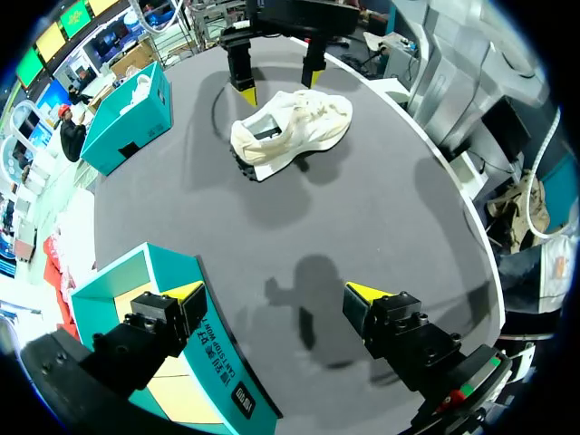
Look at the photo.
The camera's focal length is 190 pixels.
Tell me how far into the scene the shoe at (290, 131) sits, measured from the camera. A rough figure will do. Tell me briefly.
The depth is 31 cm.
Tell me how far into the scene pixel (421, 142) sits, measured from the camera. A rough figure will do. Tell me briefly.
The depth is 38 cm.
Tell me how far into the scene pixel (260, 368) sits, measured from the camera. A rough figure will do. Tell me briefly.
The depth is 26 cm.
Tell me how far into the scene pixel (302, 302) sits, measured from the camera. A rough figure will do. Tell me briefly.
The depth is 29 cm.
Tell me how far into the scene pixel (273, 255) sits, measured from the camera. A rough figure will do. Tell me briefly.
The depth is 32 cm.
